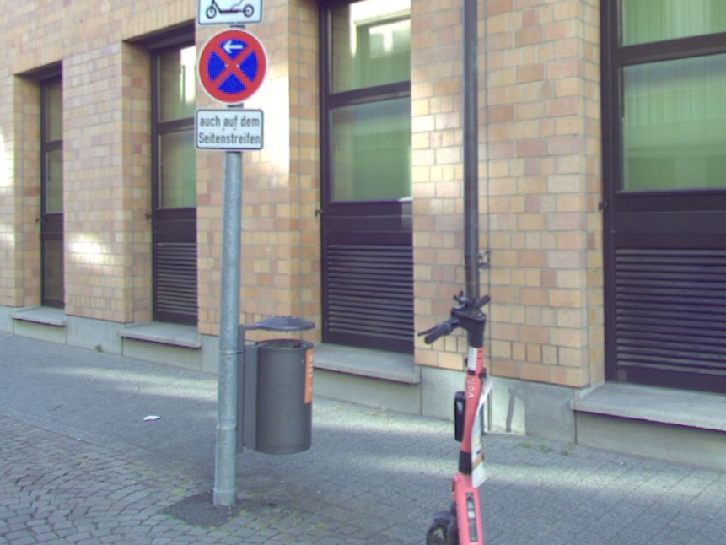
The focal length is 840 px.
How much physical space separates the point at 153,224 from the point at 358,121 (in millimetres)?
3369

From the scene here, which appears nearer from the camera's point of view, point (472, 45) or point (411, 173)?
point (472, 45)

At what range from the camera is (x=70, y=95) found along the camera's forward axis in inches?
413

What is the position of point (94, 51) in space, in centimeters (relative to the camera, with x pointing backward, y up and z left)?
(-998, 255, 314)

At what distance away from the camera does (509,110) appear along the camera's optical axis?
569cm

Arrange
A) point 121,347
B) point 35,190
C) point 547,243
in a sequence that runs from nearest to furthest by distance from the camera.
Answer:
point 547,243 → point 121,347 → point 35,190

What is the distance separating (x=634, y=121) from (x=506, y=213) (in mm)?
1098

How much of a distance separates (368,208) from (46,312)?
6.37 meters

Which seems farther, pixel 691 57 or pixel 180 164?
pixel 180 164

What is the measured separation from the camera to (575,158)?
5.36 metres

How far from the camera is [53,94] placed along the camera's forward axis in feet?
39.7

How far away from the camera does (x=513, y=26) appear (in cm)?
565

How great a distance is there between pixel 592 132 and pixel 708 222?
0.92 m

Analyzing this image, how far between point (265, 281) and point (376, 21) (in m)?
2.52

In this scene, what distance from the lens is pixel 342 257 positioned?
764 centimetres

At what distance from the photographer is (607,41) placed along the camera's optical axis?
5525mm

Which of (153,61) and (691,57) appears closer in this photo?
(691,57)

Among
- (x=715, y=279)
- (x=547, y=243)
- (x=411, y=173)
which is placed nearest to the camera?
(x=715, y=279)

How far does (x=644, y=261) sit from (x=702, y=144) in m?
0.85

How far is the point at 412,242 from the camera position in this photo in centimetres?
692

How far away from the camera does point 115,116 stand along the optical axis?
9.67m

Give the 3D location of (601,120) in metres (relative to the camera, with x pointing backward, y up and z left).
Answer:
(-5.50, 0.99, -1.61)

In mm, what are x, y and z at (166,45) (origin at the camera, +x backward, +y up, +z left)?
(-9328, 2455, 2162)
